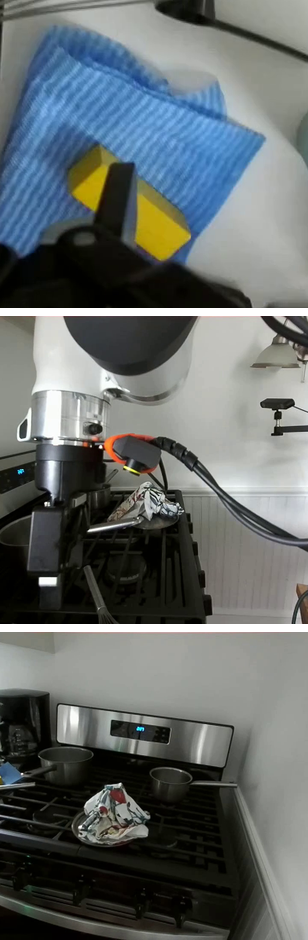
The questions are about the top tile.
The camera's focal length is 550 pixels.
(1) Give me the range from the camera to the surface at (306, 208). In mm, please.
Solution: 406mm
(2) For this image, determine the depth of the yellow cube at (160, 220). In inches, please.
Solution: 13.6in
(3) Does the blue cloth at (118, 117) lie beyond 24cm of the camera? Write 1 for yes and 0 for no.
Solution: 1
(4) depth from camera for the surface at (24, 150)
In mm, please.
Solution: 328mm
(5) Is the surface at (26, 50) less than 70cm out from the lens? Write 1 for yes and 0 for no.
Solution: 1
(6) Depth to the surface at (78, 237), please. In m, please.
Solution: 0.117m
